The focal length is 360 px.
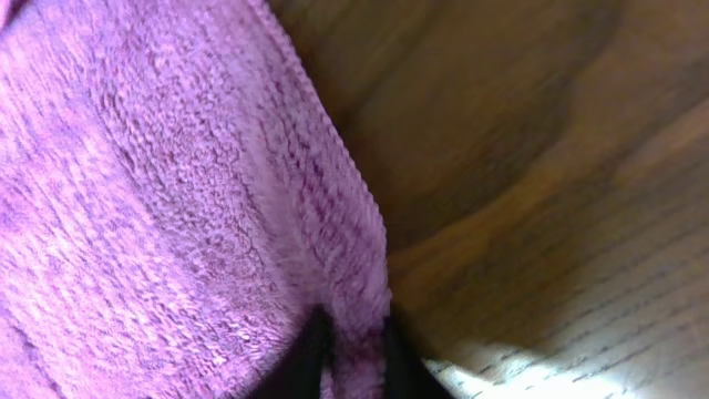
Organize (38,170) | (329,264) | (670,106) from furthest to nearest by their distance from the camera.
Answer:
(38,170), (329,264), (670,106)

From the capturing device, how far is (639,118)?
0.072 metres

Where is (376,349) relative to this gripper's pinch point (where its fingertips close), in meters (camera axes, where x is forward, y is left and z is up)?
(-0.002, -0.007, -0.004)

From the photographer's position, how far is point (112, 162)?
0.383ft

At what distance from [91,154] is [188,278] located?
0.176 feet

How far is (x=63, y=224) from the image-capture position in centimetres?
13.0

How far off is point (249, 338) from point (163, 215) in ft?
0.155

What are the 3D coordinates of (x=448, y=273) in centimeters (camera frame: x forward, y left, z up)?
(9.0, -2.4, -1.9)

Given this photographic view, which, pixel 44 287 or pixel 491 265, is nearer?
pixel 491 265

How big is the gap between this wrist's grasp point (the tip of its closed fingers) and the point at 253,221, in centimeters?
4.1

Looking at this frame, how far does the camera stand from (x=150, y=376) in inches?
5.12

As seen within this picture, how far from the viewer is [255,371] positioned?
4.45 inches

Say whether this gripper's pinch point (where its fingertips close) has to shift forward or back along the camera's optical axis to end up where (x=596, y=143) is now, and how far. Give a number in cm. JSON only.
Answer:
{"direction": "back", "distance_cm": 2.0}

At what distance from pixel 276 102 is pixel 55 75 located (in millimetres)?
84

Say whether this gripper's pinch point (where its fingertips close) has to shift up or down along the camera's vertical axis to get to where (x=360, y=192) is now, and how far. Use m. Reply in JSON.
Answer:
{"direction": "up", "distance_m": 0.036}

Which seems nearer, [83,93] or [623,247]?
[623,247]

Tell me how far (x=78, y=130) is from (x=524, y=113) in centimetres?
13.6

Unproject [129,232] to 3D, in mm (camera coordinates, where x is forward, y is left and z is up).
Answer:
(120, 75, -11)

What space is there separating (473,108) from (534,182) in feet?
0.070

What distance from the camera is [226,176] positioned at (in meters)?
0.103

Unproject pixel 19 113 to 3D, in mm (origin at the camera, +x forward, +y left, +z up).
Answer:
(128, 119, 30)

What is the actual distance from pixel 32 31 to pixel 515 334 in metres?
0.174

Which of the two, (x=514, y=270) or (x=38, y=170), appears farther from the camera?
(x=38, y=170)

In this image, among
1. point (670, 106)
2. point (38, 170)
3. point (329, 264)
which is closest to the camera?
point (670, 106)

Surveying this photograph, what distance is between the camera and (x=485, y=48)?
0.079 metres

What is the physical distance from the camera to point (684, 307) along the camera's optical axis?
0.074 m

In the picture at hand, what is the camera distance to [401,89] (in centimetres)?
8.6
